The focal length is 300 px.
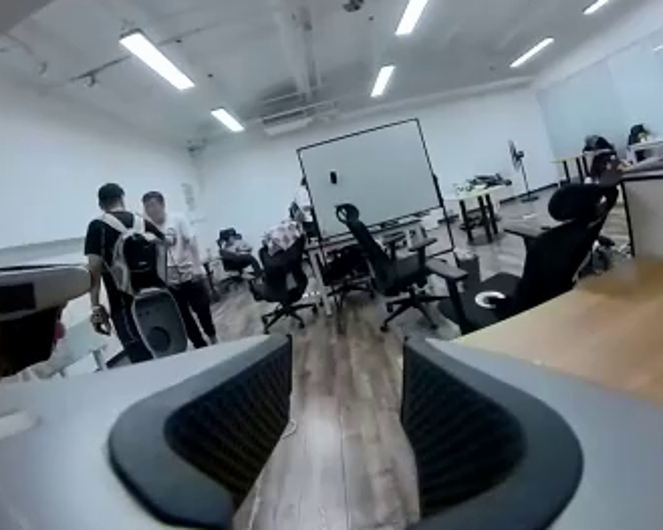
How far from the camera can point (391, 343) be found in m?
2.40

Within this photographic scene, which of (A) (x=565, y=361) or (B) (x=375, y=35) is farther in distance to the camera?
(B) (x=375, y=35)

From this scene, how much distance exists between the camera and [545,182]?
215.84 inches

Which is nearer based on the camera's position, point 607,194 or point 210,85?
point 607,194

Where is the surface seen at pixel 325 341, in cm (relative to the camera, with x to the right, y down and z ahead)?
(-5.6, 69.5, 278.8)

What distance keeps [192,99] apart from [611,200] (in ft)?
17.05

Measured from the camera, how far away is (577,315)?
613 millimetres

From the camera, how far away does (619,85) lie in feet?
11.24

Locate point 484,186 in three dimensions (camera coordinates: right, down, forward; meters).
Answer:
(2.190, -1.055, 3.926)

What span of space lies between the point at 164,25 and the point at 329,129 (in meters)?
3.47

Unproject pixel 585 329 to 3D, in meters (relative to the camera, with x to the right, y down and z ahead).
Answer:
(0.544, 0.166, 0.554)

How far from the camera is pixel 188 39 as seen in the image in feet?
9.03

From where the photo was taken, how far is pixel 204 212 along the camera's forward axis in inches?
224.84

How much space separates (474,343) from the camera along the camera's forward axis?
0.69 m

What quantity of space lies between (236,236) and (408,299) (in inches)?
158.43

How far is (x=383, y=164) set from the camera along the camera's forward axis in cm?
272.3

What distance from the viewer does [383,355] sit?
2.28 metres

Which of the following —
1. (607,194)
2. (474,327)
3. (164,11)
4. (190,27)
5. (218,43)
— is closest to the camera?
(607,194)

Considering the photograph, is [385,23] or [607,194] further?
[385,23]

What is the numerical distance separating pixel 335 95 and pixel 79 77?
420.8 centimetres

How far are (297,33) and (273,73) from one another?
1.09 m

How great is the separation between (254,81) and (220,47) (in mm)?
1255

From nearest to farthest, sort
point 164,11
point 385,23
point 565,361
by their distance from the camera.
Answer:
point 565,361, point 164,11, point 385,23
